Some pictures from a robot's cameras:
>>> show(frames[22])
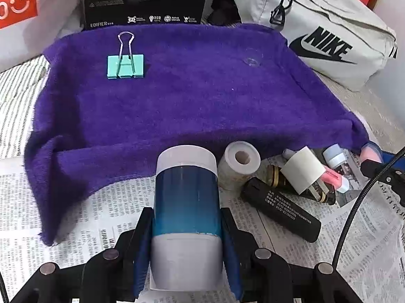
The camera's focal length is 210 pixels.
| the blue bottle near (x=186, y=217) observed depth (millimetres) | 92 |
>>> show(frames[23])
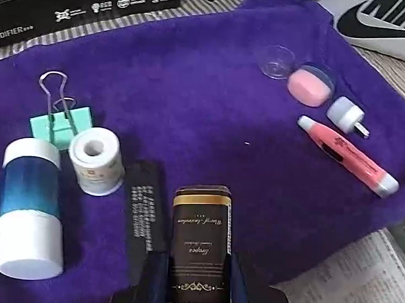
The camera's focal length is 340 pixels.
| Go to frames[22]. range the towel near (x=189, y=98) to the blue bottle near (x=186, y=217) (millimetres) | 154 |
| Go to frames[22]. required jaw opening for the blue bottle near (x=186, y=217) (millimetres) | 32 |
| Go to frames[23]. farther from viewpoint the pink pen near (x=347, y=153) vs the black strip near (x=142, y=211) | pink pen |
